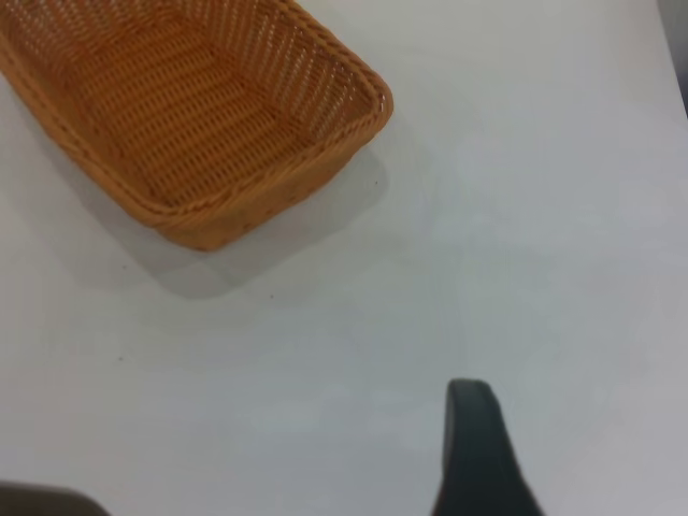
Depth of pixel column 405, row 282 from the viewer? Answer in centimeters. ~48.2 cm.
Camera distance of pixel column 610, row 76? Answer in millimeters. ~601 mm.
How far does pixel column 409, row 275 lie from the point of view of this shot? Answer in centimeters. ~48.6 cm.
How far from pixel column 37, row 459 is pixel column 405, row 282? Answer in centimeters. ~26.9 cm.
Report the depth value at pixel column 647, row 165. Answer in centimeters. ~55.4 cm.
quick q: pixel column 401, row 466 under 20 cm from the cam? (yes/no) No.
